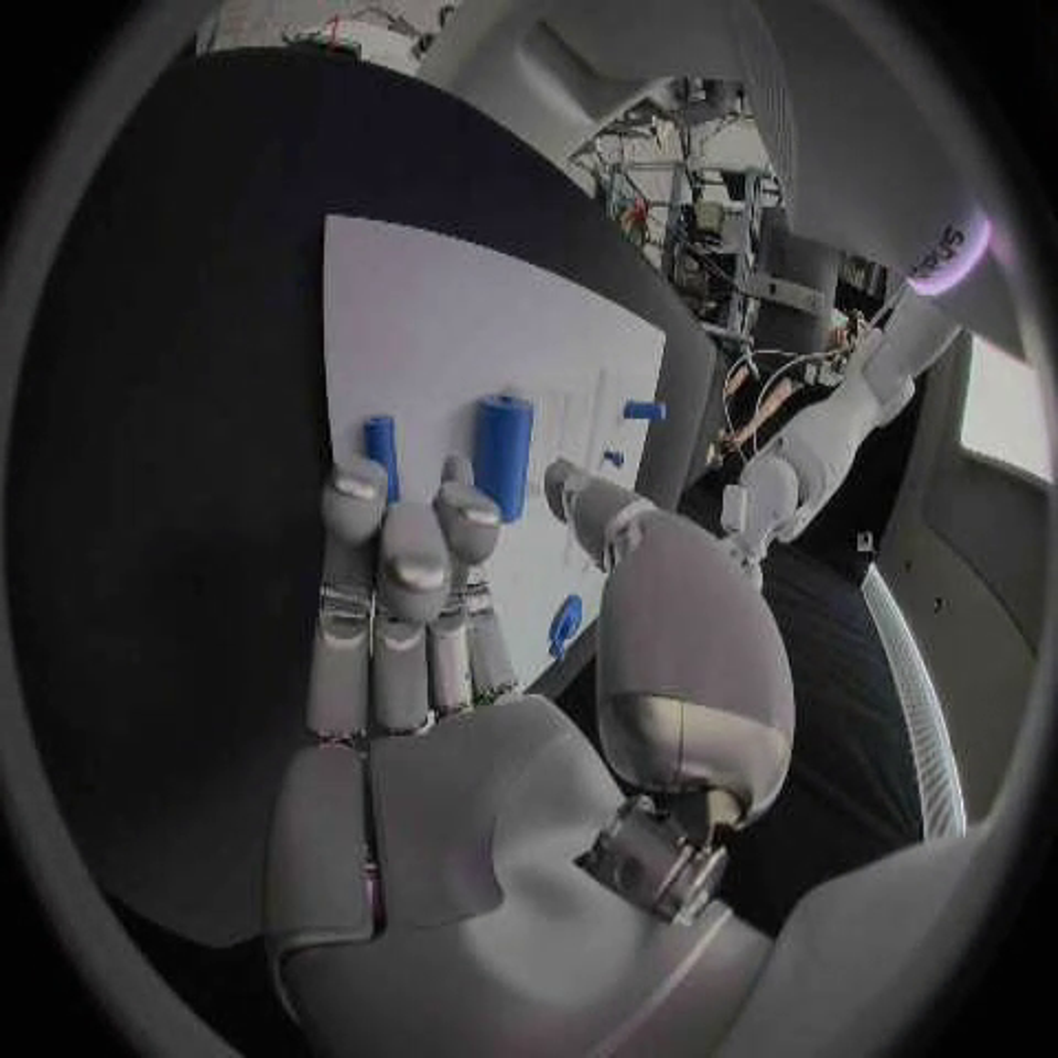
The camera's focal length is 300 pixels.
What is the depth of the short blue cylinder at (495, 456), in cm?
17.5
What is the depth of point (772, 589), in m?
1.586
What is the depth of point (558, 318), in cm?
18.8
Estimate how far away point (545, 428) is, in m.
0.223
